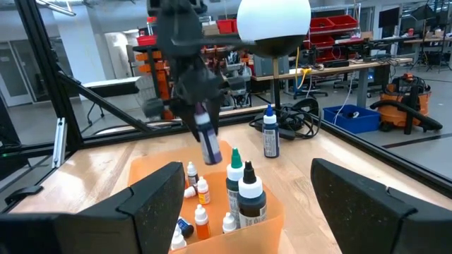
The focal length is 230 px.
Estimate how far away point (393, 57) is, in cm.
281.5
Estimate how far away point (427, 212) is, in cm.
5.9
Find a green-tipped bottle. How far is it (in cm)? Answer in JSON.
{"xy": [235, 175], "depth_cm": 27.4}
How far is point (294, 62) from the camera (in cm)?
225.5
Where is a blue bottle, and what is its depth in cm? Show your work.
Position in the image: (270, 134)
Edges: (269, 104), (271, 157)
Span in pixels = sqrt((271 - 269)^2 + (157 - 104)^2) = 53 px
Actual span: about 11.9 cm
Depth = focal length * actual span / span in pixels = 230 * 11.9 / 53 = 51.6 cm
